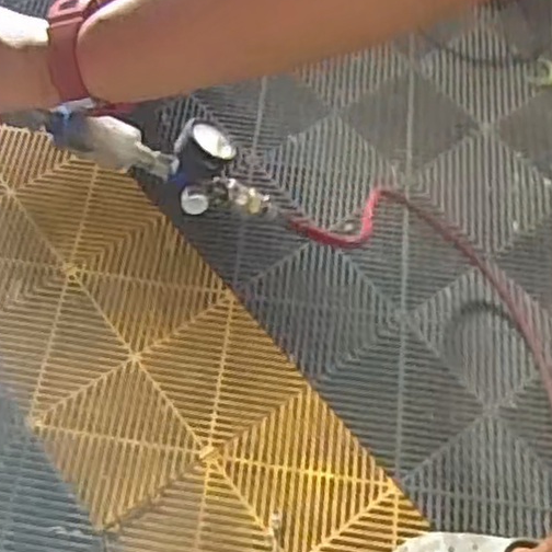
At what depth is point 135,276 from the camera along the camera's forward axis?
4.406 ft

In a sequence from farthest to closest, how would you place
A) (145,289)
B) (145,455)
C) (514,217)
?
(514,217)
(145,289)
(145,455)

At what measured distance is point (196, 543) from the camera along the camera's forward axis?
3.724 feet

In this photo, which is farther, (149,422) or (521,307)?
(521,307)

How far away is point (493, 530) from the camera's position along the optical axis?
3.886ft

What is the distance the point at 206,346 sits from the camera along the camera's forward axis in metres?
1.290

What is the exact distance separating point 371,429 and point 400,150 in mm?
543

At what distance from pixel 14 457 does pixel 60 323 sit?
0.776 ft

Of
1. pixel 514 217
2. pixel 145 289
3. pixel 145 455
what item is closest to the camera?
pixel 145 455

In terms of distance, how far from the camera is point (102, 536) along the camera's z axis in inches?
43.86

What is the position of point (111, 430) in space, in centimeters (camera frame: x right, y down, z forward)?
(-25.5, 24.0, 119.5)

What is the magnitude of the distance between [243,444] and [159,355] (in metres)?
0.199

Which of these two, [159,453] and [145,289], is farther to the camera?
[145,289]

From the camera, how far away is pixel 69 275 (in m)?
1.324

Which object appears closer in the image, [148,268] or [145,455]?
[145,455]

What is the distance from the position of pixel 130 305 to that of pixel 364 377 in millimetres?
401

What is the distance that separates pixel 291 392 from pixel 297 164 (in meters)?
0.441

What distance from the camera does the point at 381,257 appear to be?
140.1 cm

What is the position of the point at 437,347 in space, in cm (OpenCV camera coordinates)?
(25.9, 11.8, 132.7)

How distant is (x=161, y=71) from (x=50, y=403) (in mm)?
869

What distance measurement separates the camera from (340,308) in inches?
53.14

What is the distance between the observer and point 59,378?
4.039ft

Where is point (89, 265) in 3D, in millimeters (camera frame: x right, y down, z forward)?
(-324, -17, 1340)
